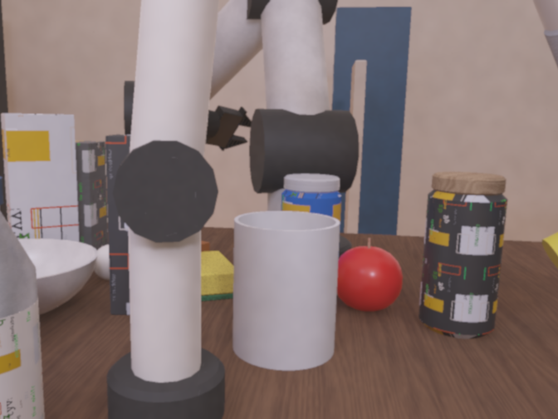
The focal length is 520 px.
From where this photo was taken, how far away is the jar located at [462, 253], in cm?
About 46.2 centimetres.

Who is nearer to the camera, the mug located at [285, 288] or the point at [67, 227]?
The mug located at [285, 288].

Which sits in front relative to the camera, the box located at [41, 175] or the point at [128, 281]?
The point at [128, 281].

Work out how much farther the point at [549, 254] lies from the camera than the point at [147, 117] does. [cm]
About 14.2 centimetres.

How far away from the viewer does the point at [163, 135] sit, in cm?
About 28.5 centimetres.

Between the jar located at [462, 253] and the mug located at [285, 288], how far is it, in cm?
About 17.1 centimetres.

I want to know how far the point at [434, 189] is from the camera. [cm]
About 48.1 centimetres.

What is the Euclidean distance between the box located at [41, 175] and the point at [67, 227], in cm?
About 6.9 centimetres.

